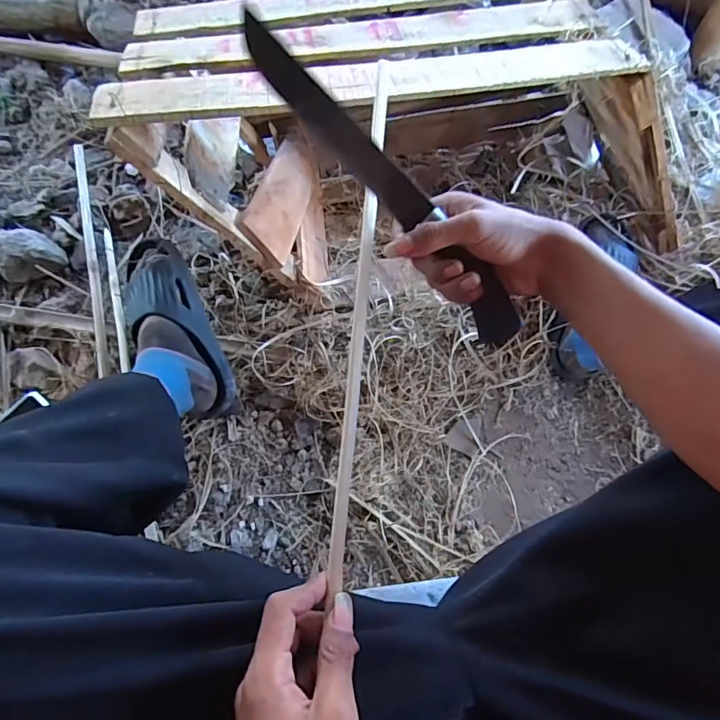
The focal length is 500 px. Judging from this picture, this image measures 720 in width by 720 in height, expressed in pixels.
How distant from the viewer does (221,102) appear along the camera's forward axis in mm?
522

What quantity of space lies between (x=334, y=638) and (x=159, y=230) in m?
0.772

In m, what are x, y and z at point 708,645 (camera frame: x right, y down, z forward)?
(0.228, 0.186, 0.325)

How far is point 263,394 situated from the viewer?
0.733 meters

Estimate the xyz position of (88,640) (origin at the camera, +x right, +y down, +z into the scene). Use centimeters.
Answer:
(-15.9, 16.4, 29.1)

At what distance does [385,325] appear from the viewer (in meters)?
0.762

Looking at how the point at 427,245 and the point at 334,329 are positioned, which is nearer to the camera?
the point at 427,245

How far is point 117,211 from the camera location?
0.870m

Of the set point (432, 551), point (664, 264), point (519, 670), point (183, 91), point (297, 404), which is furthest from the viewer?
point (664, 264)

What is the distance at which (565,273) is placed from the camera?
1.174 ft

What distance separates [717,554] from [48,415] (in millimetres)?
515

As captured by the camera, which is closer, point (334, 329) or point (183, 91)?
point (183, 91)

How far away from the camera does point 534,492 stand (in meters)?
0.710

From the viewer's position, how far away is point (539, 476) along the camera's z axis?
72.3 cm

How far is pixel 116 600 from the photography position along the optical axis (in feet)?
0.990

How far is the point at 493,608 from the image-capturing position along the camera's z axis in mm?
355

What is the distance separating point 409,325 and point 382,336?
0.153 feet

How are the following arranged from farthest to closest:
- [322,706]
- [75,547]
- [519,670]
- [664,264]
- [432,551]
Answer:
[664,264], [432,551], [519,670], [75,547], [322,706]

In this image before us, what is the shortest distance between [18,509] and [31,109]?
98.9 cm

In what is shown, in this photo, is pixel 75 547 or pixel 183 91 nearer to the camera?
pixel 75 547

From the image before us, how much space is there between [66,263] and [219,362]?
0.350m

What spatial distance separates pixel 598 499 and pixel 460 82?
0.451 m

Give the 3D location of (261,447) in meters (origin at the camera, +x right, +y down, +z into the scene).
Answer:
(-0.139, 0.124, 0.704)
